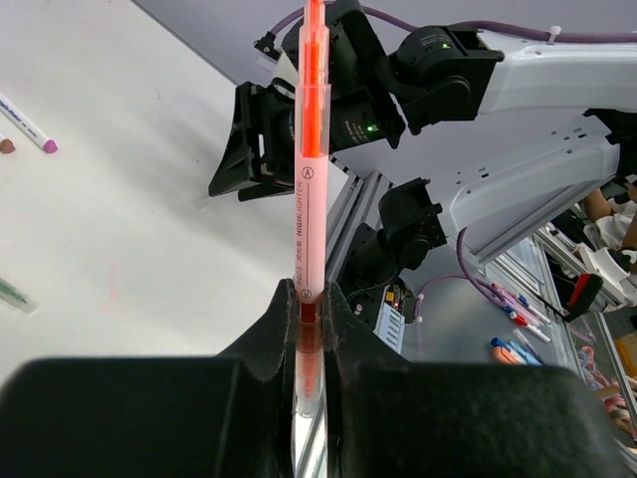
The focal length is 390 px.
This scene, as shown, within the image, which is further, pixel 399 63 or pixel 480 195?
pixel 480 195

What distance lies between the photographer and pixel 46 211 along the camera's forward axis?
1.139 ft

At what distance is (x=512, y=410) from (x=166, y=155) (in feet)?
1.662

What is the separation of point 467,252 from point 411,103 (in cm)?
56.2

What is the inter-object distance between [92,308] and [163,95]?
35.2 cm

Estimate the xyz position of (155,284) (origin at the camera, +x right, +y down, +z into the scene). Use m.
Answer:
(-0.156, 0.039, 0.366)

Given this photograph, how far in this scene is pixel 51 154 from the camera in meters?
0.385

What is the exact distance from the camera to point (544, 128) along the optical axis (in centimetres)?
67.7

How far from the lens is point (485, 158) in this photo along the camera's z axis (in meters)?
0.733

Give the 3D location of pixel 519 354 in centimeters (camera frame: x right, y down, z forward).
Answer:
(34.1, 19.1, 66.0)

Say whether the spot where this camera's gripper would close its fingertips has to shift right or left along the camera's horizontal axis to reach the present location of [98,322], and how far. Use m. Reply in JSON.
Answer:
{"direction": "left", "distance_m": 0.180}

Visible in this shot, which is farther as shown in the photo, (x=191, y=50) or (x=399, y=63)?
(x=191, y=50)

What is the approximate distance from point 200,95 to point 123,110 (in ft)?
0.485

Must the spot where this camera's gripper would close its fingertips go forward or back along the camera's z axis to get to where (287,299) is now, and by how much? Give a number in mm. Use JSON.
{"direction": "back", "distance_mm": 26}

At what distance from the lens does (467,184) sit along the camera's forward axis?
44.6cm

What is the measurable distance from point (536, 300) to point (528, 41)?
27.98 inches

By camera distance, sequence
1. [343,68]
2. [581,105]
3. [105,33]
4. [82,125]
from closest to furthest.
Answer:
[343,68], [581,105], [82,125], [105,33]

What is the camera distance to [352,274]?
0.531 meters

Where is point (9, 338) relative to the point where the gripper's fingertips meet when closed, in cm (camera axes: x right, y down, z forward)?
(-22.1, 4.9, 12.6)

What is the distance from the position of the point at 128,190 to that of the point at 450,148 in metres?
0.575

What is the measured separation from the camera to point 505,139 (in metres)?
0.705

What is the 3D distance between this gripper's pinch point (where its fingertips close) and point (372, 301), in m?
0.388

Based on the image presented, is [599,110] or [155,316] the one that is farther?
[599,110]

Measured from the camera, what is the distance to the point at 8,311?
0.284 metres

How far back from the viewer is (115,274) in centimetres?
34.9

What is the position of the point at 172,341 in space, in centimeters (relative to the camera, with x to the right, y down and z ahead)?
(-13.1, 8.7, 34.2)

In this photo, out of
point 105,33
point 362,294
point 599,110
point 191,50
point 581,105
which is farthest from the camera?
point 191,50
